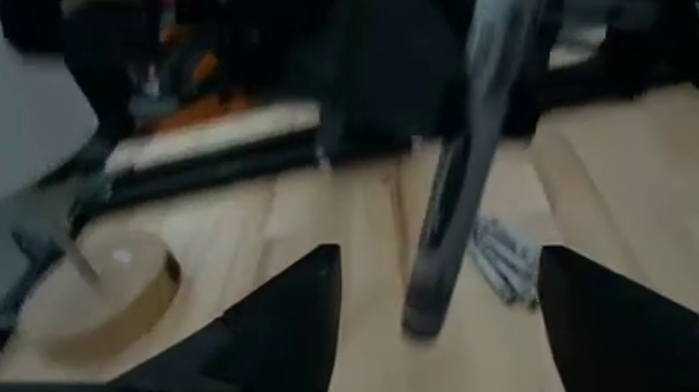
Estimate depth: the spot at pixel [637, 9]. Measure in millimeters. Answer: 160 mm
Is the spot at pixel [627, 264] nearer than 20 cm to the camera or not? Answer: no
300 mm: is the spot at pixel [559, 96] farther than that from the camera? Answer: yes
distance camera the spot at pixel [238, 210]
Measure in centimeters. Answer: 63.8 cm
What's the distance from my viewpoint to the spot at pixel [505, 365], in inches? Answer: 14.8 in
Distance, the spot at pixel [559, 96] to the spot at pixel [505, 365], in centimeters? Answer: 35.0 cm
